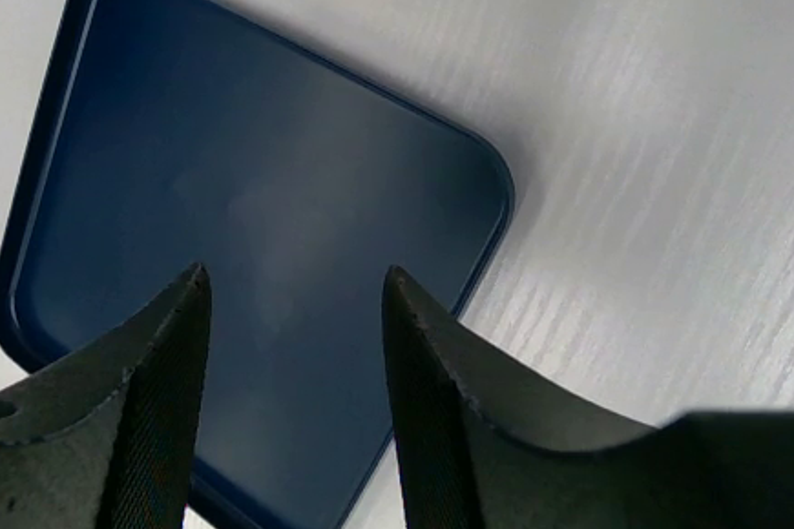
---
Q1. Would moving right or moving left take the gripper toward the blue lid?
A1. left

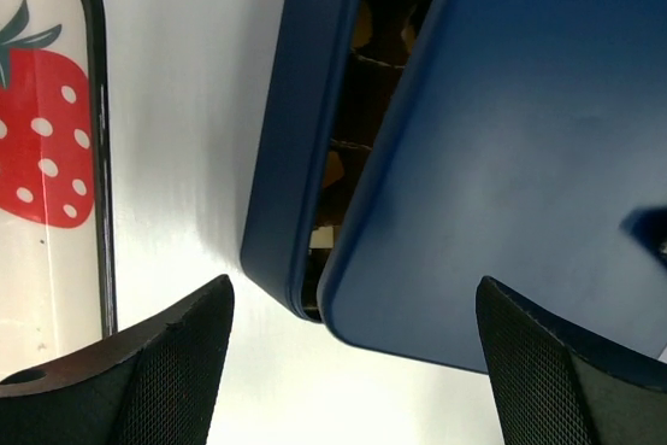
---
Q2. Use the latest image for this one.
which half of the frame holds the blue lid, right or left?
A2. right

